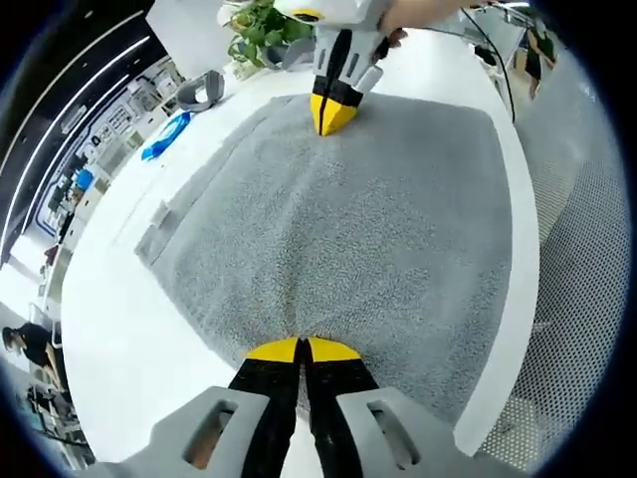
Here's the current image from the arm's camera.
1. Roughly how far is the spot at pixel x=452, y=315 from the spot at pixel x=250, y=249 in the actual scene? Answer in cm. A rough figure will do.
16
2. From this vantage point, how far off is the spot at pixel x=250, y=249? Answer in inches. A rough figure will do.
7
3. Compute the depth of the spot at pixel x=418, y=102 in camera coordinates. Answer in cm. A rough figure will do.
21
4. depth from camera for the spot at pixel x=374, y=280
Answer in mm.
126
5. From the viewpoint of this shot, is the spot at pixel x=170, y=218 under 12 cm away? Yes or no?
no
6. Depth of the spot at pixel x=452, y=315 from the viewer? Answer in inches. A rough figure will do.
4
